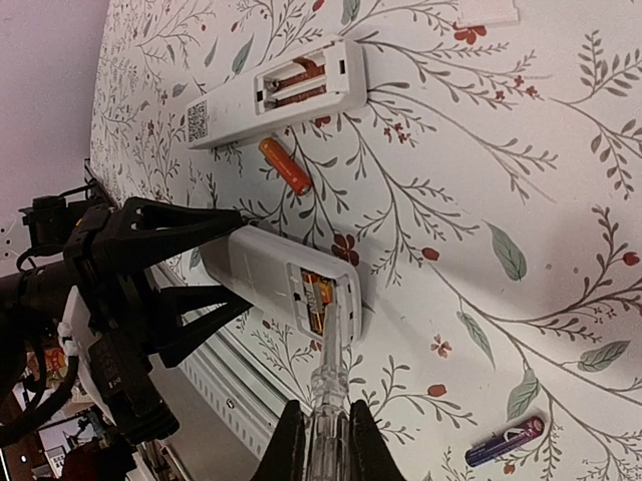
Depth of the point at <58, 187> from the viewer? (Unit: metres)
roughly 0.581m
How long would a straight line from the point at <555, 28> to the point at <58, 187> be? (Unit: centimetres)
roughly 81.8cm
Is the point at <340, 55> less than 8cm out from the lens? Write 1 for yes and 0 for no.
0
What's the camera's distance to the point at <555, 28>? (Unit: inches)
roughly 3.6in
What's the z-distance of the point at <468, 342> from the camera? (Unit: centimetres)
roughly 14.0cm
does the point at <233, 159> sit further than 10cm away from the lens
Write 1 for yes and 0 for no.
1
